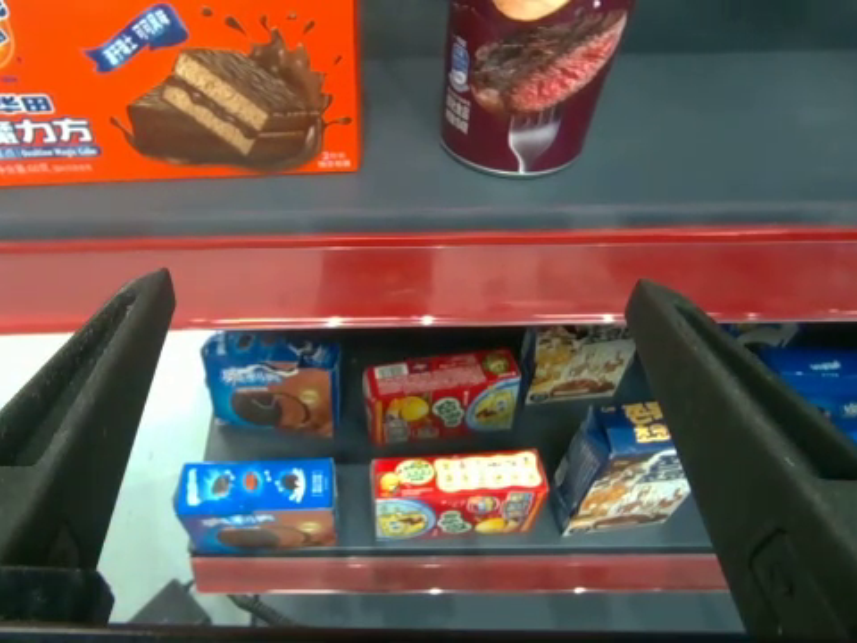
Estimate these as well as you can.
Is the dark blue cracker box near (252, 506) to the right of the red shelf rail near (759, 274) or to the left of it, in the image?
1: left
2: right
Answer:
1
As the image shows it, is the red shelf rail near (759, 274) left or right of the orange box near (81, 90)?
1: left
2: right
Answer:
2
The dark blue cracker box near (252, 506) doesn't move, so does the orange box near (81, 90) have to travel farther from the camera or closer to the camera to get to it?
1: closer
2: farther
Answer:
2
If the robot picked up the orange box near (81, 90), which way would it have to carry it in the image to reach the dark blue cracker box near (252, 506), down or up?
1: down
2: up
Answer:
1
